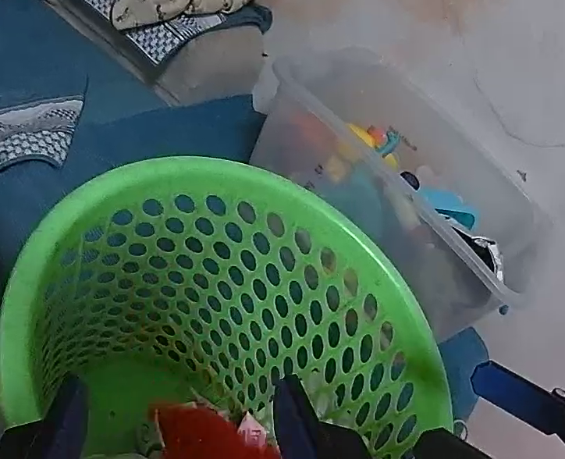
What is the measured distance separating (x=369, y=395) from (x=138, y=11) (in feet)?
2.442

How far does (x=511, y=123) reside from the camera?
734 millimetres

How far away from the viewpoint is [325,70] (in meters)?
0.748

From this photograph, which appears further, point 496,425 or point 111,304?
point 496,425

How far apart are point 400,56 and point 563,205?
1.241 ft

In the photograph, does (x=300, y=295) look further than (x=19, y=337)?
Yes

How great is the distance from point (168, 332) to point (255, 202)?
16.5 cm

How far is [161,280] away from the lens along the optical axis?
1.175ft

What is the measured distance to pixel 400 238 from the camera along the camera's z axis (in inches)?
22.91

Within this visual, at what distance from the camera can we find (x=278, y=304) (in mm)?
376

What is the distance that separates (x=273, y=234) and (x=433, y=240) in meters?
0.282

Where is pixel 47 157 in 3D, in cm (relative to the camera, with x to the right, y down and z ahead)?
(-33.3, -11.0, 63.0)

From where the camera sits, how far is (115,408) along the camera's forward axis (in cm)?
38.9

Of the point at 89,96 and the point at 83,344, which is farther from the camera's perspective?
the point at 89,96

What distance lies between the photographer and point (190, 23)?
0.784 metres

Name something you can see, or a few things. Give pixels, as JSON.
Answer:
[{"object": "green perforated basket", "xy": [55, 281]}]

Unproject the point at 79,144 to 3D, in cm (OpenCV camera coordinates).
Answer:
(-30.9, -13.7, 69.0)

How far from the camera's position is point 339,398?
356mm
